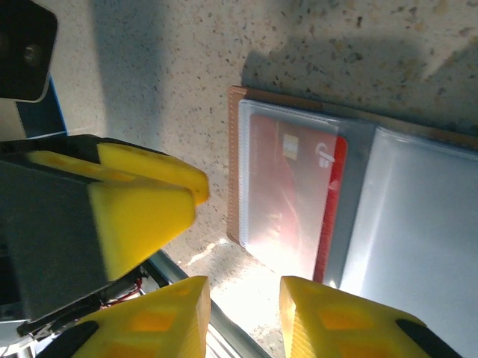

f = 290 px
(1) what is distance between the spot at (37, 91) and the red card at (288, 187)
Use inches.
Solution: Approx. 5.2 in.
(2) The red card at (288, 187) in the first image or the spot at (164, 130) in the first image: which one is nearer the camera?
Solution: The red card at (288, 187) in the first image.
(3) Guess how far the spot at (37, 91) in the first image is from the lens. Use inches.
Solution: Approx. 5.6 in.
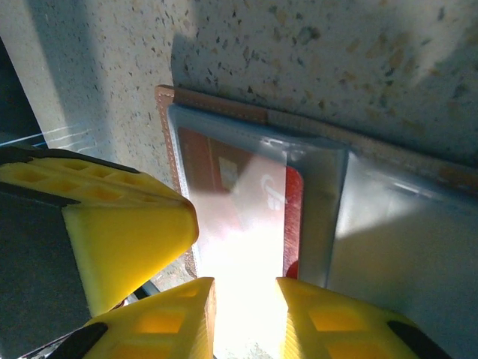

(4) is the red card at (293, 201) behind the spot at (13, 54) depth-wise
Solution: No.
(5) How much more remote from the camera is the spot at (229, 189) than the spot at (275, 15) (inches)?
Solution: Approx. 1.2 in.
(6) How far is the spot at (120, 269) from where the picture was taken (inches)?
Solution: Approx. 3.4 in.
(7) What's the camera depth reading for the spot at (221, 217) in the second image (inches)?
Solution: Approx. 4.4 in.
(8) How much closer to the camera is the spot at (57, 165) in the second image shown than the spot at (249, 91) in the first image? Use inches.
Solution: 1.9 in.
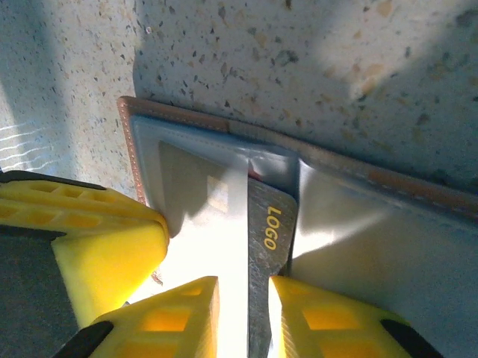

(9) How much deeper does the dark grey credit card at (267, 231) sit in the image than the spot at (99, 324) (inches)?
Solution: Approx. 0.9 in.
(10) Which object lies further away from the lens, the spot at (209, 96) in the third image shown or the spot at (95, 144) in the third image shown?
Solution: The spot at (95, 144) in the third image shown.
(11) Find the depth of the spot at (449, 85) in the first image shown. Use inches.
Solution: Approx. 3.6 in.
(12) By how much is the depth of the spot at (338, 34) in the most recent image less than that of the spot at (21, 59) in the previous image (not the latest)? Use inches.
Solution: 12.5 in.
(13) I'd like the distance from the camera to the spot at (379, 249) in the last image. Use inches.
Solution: Approx. 2.5 in.
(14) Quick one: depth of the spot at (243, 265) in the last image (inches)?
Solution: Approx. 3.9 in.
